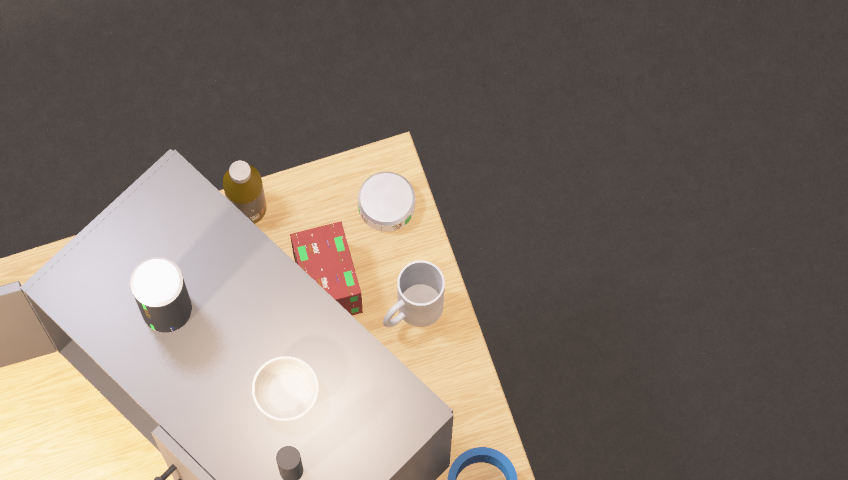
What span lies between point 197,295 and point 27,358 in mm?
395

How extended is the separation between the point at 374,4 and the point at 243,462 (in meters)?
1.663

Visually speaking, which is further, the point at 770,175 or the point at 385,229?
the point at 770,175

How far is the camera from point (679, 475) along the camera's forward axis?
3848mm

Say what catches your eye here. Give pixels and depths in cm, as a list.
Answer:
- can [161, 294]: 262.2 cm

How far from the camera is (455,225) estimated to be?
13.136ft

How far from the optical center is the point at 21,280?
3.065 meters

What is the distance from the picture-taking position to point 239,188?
9.771 ft

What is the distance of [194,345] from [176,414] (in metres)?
0.095

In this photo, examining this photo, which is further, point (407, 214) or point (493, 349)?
point (493, 349)

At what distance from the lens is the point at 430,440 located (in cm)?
270.2

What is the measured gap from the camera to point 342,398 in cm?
270.5

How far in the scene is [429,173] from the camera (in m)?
4.038

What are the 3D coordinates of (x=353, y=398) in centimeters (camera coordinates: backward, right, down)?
(-270.5, -9.1, 20.5)

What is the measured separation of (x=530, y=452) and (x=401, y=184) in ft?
3.085

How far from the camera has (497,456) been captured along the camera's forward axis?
9.629 feet

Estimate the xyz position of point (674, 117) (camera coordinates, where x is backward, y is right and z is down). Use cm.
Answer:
(-407.9, 48.8, -23.9)

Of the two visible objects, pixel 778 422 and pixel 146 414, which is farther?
pixel 778 422
